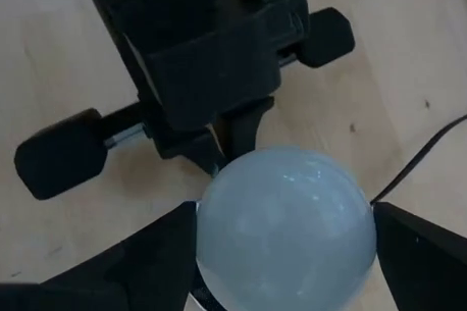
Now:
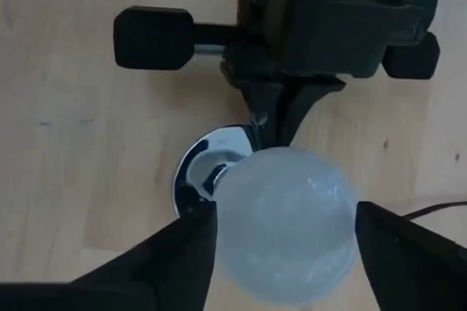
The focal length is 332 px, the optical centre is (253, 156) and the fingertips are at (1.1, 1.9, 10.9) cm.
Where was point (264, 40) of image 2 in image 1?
[160, 106]
